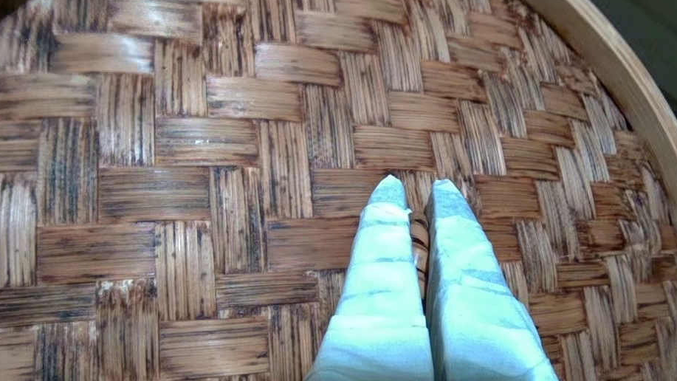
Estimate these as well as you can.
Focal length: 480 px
(1) Measure the spot at [463, 57] to the spot at [99, 52], straight line.
A) 2.8 inches
B) 1.9 inches
C) 4.1 inches
Solution: C) 4.1 inches
(2) Estimate the distance between the camera and the spot at [545, 315].
A) 2.9 inches
B) 5.3 inches
C) 1.6 inches
Solution: B) 5.3 inches
(3) what depth is the spot at [99, 52] at
A) 1.6 inches
B) 1.0 inches
C) 4.9 inches
D) 2.8 inches
Solution: C) 4.9 inches
(4) Please verify whether the lens is less than 10 inches from the spot at [463, 57].
A) No
B) Yes
Solution: B) Yes
